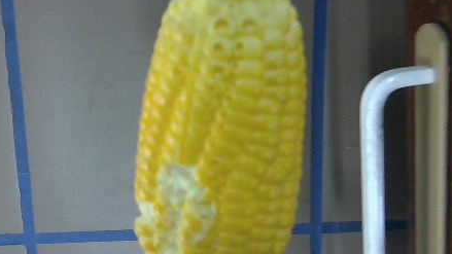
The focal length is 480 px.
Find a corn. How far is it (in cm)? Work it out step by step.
Location: (218, 159)
Opposite edges: (142, 109), (304, 121)
Apparent size = √((304 - 142)² + (121 - 109)²) = 162 px
Physical size ≈ 4.3 cm
Distance from the camera = focal length × physical size / apparent size = 480 × 4.3 / 162 = 12.7 cm
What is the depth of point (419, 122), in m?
0.253
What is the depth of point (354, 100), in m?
0.385
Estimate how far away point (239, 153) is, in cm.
11.8
